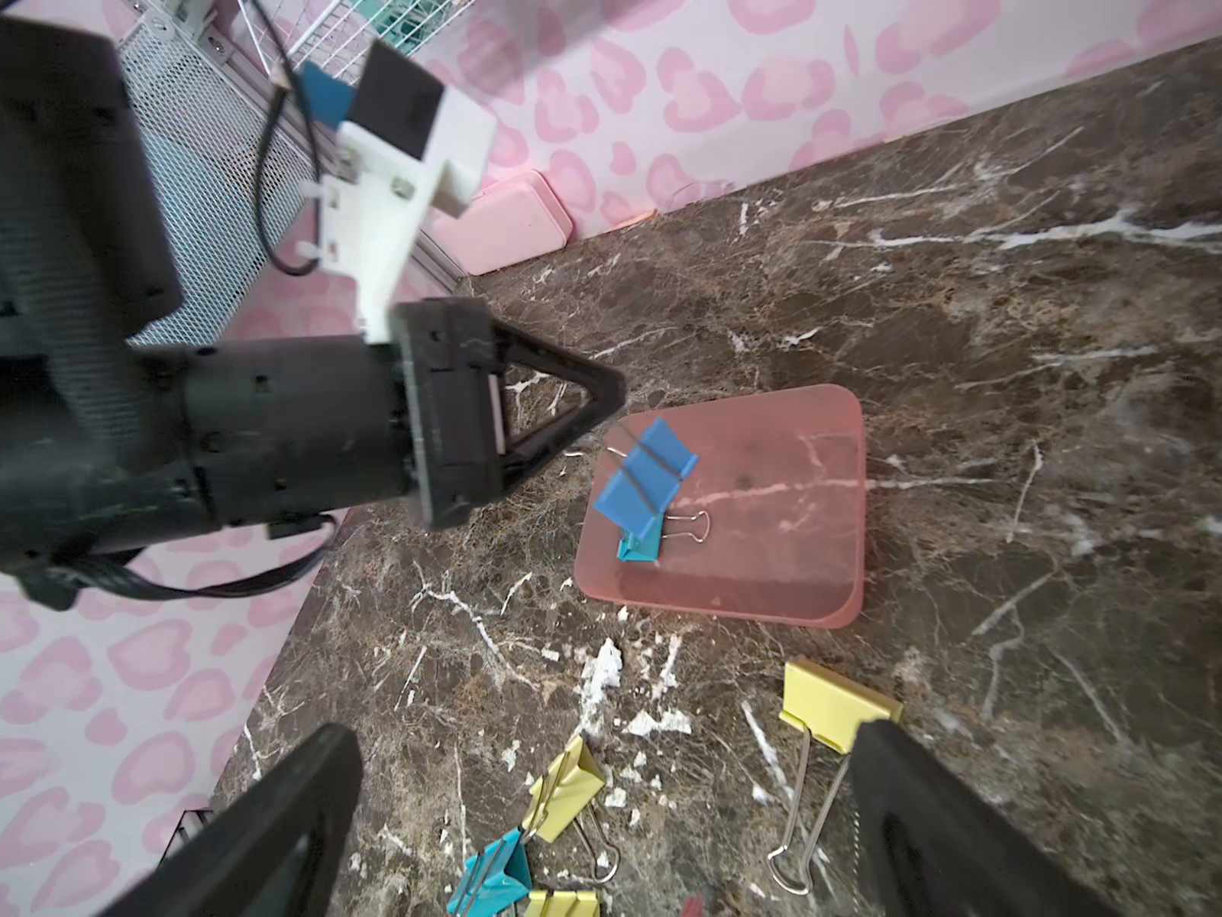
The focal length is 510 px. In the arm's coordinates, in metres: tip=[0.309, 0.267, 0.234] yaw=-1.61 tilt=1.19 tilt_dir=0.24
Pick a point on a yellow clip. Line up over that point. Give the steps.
Yellow clip: pixel (835, 703)
Where the gripper would land: (872, 825)
Error right in the picture ≈ 0.001 m
Error up in the picture ≈ 0.045 m
Picture right, in the arm's axes = (cos(yaw), sin(yaw)) = (cos(-1.61), sin(-1.61)) = (-0.039, -0.999)
Picture up, in the arm's axes = (-sin(yaw), cos(yaw)) = (0.999, -0.039)
Move = error right · picture right + error up · picture up = 0.001 · (-0.039, -0.999) + 0.045 · (0.999, -0.039) = (0.045, -0.003) m
Target = tip + move = (0.309, 0.267) + (0.045, -0.003) = (0.354, 0.264) m
Distance to move = √(0.045² + (-0.003)²) = 0.045 m
Lined up before moving (within 0.02 m)? 0.045 ≥ 0.02, so no
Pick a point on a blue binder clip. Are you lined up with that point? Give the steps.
Blue binder clip: pixel (646, 479)
Where the gripper would land: (872, 825)
Error right in the picture ≈ -0.043 m
Error up in the picture ≈ 0.131 m
Picture right, in the arm's axes = (cos(yaw), sin(yaw)) = (cos(-1.61), sin(-1.61)) = (-0.039, -0.999)
Picture up, in the arm's axes = (-sin(yaw), cos(yaw)) = (0.999, -0.039)
Move = error right · picture right + error up · picture up = -0.043 · (-0.039, -0.999) + 0.131 · (0.999, -0.039) = (0.133, 0.038) m
Target = tip + move = (0.309, 0.267) + (0.133, 0.038) = (0.442, 0.305) m
Distance to move = √(0.133² + 0.038²) = 0.138 m
Lined up (within 0.02 m)? 0.138 ≥ 0.02, so no
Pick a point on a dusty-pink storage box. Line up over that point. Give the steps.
Dusty-pink storage box: pixel (770, 507)
Where the gripper would land: (872, 825)
Error right in the picture ≈ -0.013 m
Error up in the picture ≈ 0.162 m
Picture right, in the arm's axes = (cos(yaw), sin(yaw)) = (cos(-1.61), sin(-1.61)) = (-0.039, -0.999)
Picture up, in the arm's axes = (-sin(yaw), cos(yaw)) = (0.999, -0.039)
Move = error right · picture right + error up · picture up = -0.013 · (-0.039, -0.999) + 0.162 · (0.999, -0.039) = (0.162, 0.007) m
Target = tip + move = (0.309, 0.267) + (0.162, 0.007) = (0.471, 0.274) m
Distance to move = √(0.162² + 0.007²) = 0.162 m
Lined up before moving (within 0.02 m)? 0.162 ≥ 0.02, so no
